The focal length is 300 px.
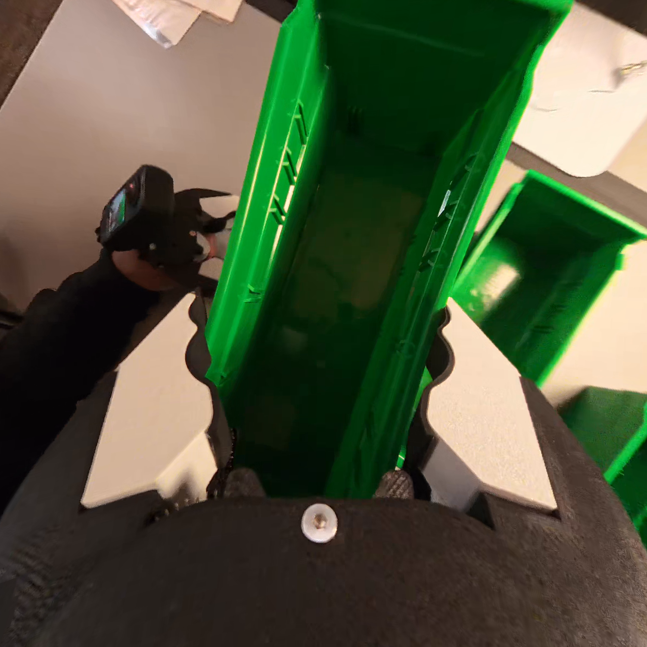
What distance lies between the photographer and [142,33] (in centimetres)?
42.8

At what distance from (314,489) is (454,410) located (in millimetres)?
178

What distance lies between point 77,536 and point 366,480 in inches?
4.75

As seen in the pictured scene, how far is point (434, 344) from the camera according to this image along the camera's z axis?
0.344 ft

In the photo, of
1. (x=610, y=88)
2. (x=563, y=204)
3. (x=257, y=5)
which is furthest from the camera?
(x=257, y=5)

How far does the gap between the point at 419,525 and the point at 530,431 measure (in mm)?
40

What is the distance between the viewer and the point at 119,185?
43.7cm

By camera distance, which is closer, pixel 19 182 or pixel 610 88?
pixel 610 88

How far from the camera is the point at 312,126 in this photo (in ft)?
0.570

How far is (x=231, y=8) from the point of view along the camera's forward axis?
409mm

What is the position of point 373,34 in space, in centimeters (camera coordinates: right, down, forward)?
(2.5, -14.4, 14.7)

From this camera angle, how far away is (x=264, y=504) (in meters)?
0.054

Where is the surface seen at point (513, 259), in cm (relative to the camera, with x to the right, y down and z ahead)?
(22.6, -7.7, 35.9)

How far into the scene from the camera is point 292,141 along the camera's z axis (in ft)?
0.505

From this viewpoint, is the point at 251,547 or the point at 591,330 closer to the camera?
the point at 251,547

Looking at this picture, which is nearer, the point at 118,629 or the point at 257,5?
the point at 118,629

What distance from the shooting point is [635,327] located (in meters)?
0.355

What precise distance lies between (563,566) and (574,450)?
0.027 meters

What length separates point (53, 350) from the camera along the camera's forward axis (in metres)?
0.370

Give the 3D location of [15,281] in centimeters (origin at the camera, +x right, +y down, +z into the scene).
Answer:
(-48.2, -6.6, 46.3)

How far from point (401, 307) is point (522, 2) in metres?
0.135

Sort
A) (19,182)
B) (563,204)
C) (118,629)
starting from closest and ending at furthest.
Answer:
(118,629) → (563,204) → (19,182)
